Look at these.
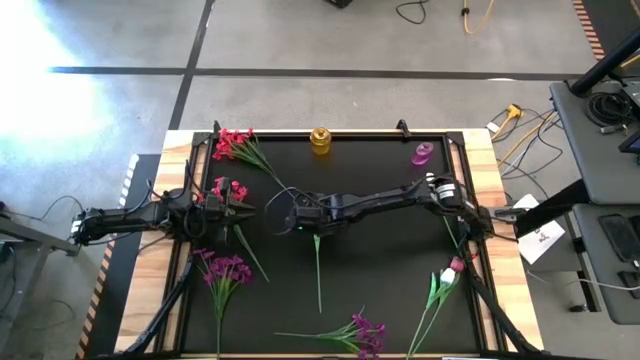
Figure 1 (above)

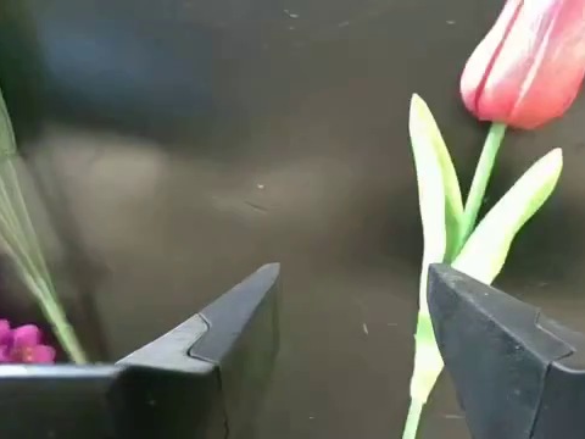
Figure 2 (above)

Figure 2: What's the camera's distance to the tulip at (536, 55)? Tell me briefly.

11.7 cm, roughly.

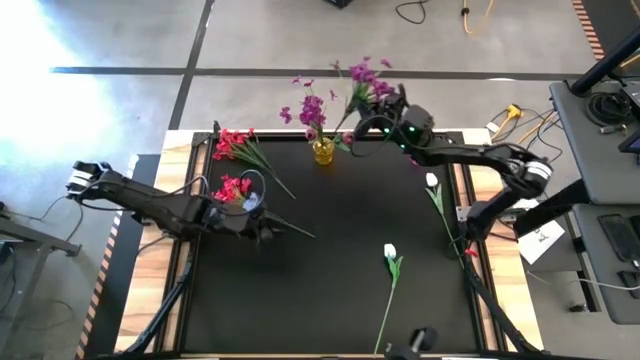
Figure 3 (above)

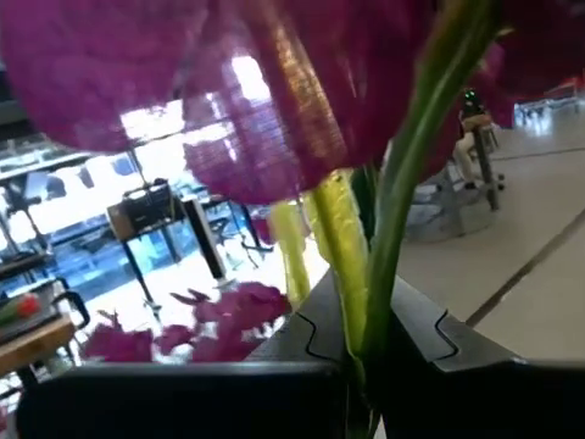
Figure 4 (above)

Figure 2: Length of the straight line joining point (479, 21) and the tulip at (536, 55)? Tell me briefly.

The distance is about 3.4 cm.

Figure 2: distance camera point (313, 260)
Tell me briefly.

Around 18.1 cm.

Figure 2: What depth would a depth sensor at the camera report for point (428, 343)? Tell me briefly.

About 16.1 cm from the camera.

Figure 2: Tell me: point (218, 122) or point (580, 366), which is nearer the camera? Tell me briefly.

Point (580, 366) is closer.

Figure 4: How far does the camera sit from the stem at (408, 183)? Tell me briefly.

About 7.0 cm.

